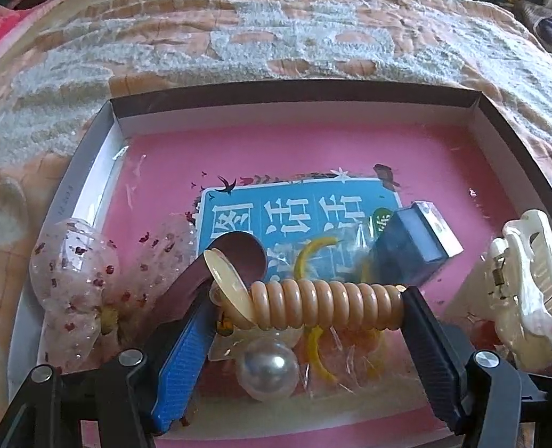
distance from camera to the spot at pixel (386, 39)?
35.0 cm
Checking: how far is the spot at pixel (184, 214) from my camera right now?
19.6 cm
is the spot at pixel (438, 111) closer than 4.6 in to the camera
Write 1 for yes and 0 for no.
0
